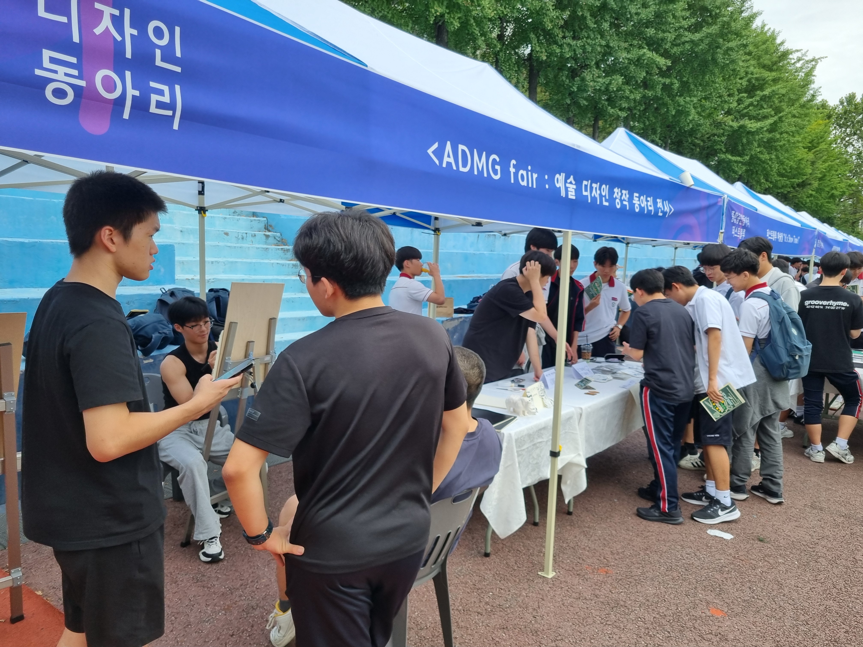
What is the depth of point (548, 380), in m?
4.14
